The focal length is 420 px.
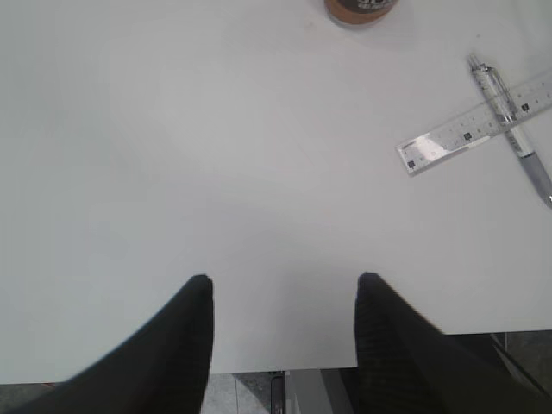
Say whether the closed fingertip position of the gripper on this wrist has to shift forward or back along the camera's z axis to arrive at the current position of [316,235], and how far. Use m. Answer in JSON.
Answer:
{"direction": "forward", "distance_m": 0.236}

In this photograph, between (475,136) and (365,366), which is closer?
(365,366)

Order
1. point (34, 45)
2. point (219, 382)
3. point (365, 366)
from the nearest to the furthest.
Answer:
point (365, 366) < point (34, 45) < point (219, 382)

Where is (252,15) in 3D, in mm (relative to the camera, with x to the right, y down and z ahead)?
(-20, -143, 344)

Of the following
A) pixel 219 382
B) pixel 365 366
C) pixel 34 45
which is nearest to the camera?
pixel 365 366

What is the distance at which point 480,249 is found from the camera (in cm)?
36.2

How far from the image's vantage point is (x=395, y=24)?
0.349 metres

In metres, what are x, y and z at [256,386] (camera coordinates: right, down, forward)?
(-0.051, 0.481, 1.063)

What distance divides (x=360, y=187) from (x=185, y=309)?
0.277 m

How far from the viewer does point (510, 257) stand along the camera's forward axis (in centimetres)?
36.3

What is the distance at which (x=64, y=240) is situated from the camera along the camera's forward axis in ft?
1.148

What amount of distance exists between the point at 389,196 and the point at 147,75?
0.222m

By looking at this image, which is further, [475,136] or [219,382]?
[219,382]

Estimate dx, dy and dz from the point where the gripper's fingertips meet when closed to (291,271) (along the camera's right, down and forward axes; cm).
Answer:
(1.0, 3.4, 23.7)

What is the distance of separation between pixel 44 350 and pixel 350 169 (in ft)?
0.970

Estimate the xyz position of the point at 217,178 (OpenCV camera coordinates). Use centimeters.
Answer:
(-4.9, -1.2, 35.1)

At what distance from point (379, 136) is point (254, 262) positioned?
148mm

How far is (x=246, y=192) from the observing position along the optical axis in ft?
1.156

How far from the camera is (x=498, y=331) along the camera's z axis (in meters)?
0.368

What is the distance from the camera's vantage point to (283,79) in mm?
348

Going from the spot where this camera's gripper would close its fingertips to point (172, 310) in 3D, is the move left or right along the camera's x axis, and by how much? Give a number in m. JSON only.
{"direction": "left", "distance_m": 0.026}

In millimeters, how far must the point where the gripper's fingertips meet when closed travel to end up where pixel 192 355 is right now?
32

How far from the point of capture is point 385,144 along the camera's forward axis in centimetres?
35.4

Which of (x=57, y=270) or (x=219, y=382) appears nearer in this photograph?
(x=57, y=270)

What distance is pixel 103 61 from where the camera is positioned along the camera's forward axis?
34.2 centimetres

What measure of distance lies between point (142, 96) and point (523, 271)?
1.148 feet

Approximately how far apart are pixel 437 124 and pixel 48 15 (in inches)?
12.81
